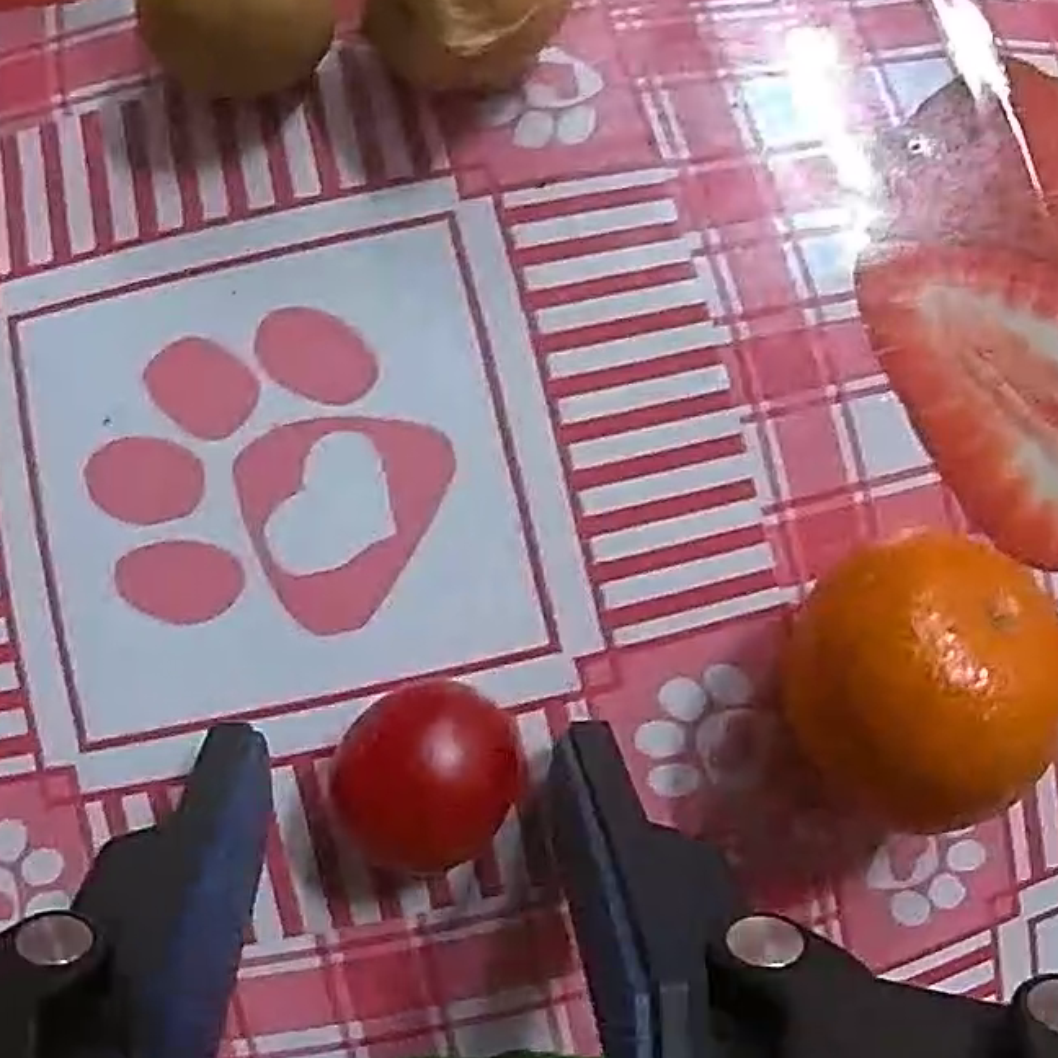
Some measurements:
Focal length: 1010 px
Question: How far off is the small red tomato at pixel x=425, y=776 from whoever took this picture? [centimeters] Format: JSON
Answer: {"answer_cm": 11.8}

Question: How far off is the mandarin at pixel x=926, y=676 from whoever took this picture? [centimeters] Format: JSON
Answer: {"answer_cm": 10.7}

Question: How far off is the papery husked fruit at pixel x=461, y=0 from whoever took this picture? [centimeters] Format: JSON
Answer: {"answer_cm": 12.8}

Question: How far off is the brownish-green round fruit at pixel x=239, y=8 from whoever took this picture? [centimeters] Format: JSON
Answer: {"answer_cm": 12.8}

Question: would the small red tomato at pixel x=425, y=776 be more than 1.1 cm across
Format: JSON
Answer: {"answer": true}

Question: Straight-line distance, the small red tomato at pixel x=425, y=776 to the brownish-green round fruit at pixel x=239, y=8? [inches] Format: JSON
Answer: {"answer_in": 4.1}

